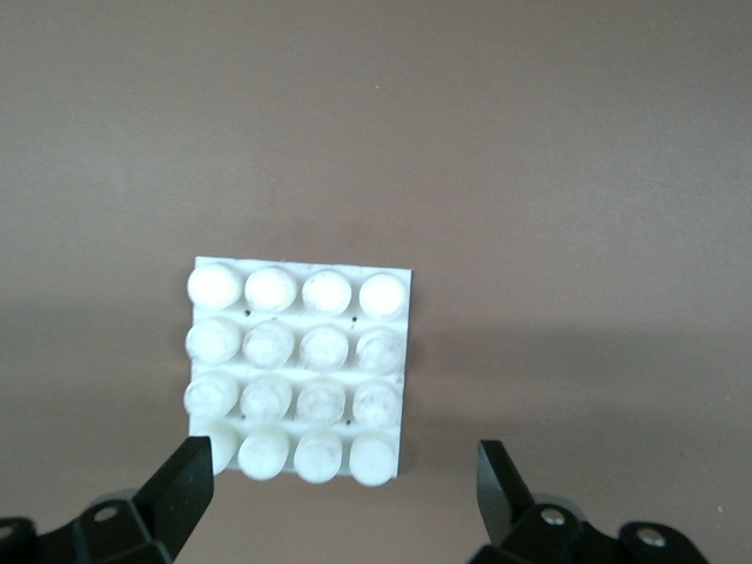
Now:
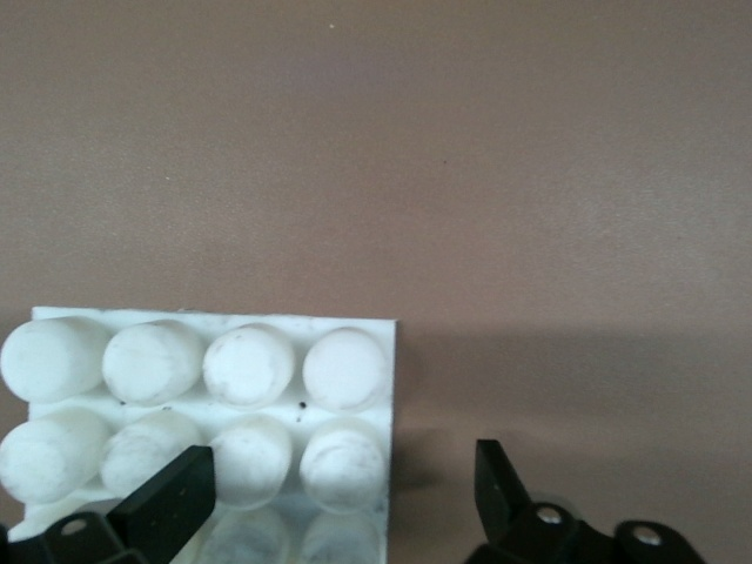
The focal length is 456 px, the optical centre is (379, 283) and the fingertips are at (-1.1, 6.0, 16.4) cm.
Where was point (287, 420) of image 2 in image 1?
[345, 327]
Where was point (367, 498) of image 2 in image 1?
[393, 370]
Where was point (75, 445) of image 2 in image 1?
[229, 335]
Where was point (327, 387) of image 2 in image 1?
[371, 304]
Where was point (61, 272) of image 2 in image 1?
[211, 235]
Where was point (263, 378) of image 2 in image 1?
[338, 298]
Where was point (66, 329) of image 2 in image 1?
[224, 269]
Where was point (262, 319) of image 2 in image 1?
[332, 266]
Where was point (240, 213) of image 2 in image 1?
[317, 201]
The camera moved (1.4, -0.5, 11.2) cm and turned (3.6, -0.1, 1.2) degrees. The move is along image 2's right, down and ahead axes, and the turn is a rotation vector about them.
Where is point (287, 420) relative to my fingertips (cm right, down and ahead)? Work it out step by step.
In image 1: (345, 327)
Lens distortion: small
Without the rotation = (345, 327) rotated by (-3.6, 0.1, -1.2) degrees = (347, 357)
Shift in y = 357 - 420 = -63 px
Pixels from centre = 357 - 283 = 74 px
Depth = (focal length × move down - pixels from centre × move ahead) / shift = (456 × (-0.5) - 74 × 11.2) / (-63) = (-228 - 828.8) / (-63) = -1056.8 / (-63) = 16.8 cm
Right of the camera = (x - centre x) × depth / focal length = (287 - 379) × 16.8 / 456 = -3.4 cm
Down from the camera = (y - centre y) × depth / focal length = (420 - 283) × 16.8 / 456 = 5.0 cm
From the fingertips = (right, down, depth) - fingertips = (-3.4, 5.0, 16.8) - (-1.1, 6.0, 16.4) = (-2.3, -1.0, 0.4) cm
Between the fingers? maybe
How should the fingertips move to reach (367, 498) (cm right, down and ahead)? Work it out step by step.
In image 1: (393, 370)
Lens distortion: small
Without the rotation = (393, 370) rotated by (-3.6, 0.1, -1.2) degrees = (396, 400)
Shift in y = 400 - 498 = -98 px
Pixels from centre = 400 - 283 = 117 px
Depth = (focal length × move down - pixels from centre × move ahead) / shift = (456 × (-0.5) - 117 × 11.2) / (-98) = (-228 - 1310.4) / (-98) = -1538.4 / (-98) = 15.7 cm
Right of the camera = (x - centre x) × depth / focal length = (367 - 379) × 15.7 / 456 = -0.4 cm
Down from the camera = (y - centre y) × depth / focal length = (498 - 283) × 15.7 / 456 = 7.4 cm
From the fingertips = (right, down, depth) - fingertips = (-0.4, 7.4, 15.7) - (-1.1, 6.0, 16.4) = (0.7, 1.4, -0.7) cm
Between the fingers? maybe
